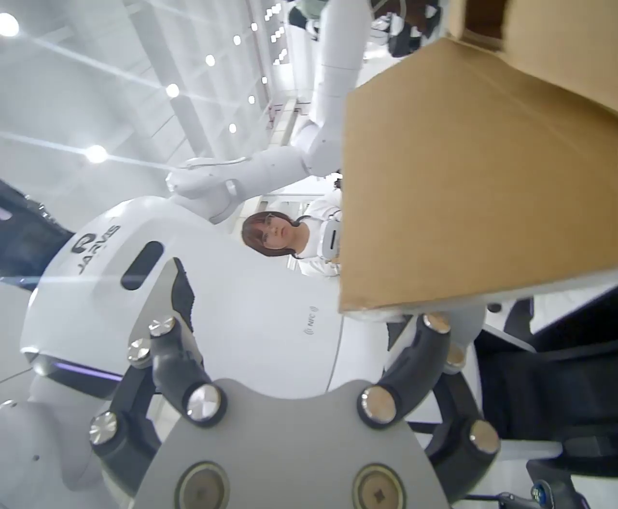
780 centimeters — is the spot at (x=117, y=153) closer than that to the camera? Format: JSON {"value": true}
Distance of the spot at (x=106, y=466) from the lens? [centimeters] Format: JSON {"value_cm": 5.1}
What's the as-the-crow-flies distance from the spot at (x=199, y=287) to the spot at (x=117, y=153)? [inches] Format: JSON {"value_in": 167.8}
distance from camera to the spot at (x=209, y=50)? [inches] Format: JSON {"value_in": 175.8}
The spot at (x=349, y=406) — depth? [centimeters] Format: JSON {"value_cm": 5.8}
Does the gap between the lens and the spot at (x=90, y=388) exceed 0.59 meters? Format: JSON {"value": false}
